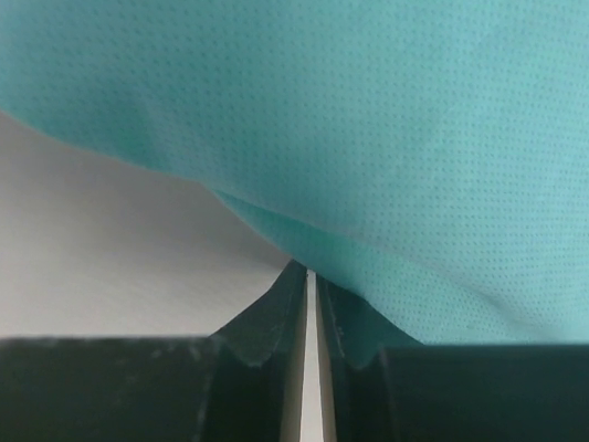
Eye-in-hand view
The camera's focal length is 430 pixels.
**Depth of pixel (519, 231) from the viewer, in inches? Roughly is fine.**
5 inches

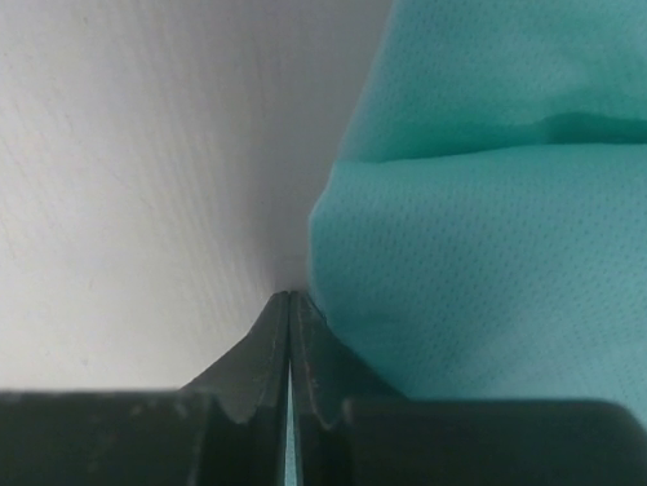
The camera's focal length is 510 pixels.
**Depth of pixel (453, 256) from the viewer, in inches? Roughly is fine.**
5 inches

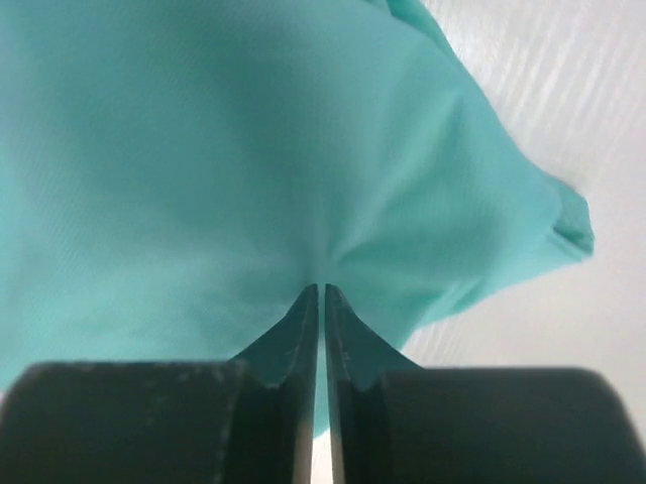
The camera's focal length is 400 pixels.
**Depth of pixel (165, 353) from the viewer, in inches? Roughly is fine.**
6 inches

